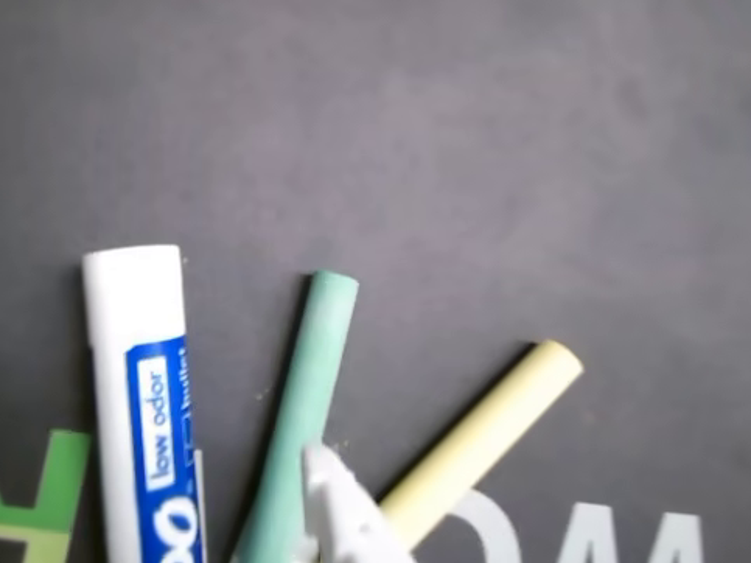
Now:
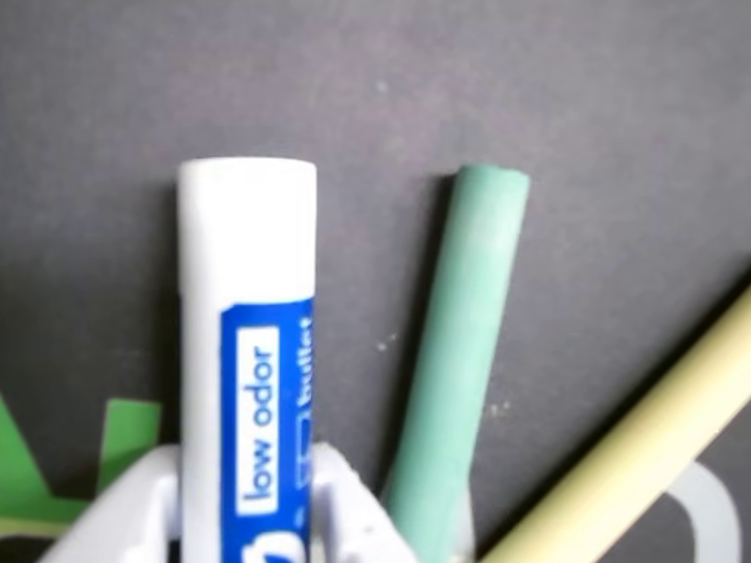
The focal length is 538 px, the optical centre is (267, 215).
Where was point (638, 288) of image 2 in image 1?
[439, 361]
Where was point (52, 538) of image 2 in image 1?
out of view
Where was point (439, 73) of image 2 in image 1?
[306, 206]
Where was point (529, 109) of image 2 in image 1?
[366, 233]
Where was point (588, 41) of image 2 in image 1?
[406, 190]
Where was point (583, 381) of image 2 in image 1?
[400, 427]
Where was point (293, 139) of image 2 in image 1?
[203, 244]
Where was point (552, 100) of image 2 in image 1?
[381, 228]
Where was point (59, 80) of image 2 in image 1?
[41, 195]
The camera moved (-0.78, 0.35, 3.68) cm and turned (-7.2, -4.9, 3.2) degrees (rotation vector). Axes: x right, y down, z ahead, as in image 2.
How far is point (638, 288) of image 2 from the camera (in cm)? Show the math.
In image 1: (439, 361)
Lens distortion: small
With the camera's turn undone = (439, 361) rotated by (7.2, 4.9, -3.2) degrees = (492, 283)
Shift in x = 492 − 638 = -146 px
Pixels from centre = 492 − 267 = 225 px
Depth = (focal length × move right − pixels from centre × move ahead) ÷ shift = (538 × (-0.78) − 225 × 3.68) ÷ (-146) = (-419.64 − 828) ÷ (-146) = -1247.64 ÷ (-146) = 8.5 cm
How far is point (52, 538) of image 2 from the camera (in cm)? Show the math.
In image 1: out of view, so can't triangulate
Estimated depth ≈ 8.1 cm
